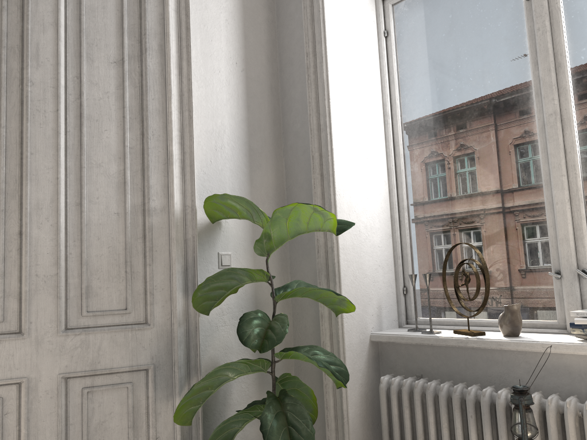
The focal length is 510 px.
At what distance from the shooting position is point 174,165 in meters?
2.33

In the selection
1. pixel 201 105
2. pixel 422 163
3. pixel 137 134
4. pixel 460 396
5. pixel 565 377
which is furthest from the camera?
pixel 422 163

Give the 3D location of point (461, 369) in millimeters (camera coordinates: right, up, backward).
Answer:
(767, -661, -2318)

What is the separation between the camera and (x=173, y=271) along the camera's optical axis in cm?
227

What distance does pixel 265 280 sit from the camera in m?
2.18

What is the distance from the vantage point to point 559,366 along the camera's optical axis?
2.02 metres

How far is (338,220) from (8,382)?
146 cm

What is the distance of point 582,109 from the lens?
222 cm

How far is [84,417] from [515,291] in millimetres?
1986

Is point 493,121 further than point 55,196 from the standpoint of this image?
Yes

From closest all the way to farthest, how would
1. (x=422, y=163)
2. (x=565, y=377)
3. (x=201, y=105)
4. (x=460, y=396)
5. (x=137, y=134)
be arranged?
1. (x=565, y=377)
2. (x=460, y=396)
3. (x=137, y=134)
4. (x=201, y=105)
5. (x=422, y=163)

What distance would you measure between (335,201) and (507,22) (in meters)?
1.20

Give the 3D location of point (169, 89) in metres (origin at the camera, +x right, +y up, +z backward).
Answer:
(-0.57, 0.63, -2.36)

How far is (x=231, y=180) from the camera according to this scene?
256cm

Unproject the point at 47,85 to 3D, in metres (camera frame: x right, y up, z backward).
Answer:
(-1.06, 0.60, -2.19)

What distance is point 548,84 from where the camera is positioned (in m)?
2.28

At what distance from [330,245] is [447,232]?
0.63 metres

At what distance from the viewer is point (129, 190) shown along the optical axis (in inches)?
89.3

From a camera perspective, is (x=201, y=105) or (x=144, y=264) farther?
(x=201, y=105)

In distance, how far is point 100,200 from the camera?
223 cm

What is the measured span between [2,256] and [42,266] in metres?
0.15

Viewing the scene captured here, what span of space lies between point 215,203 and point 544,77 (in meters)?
1.59

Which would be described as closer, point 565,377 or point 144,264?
point 565,377
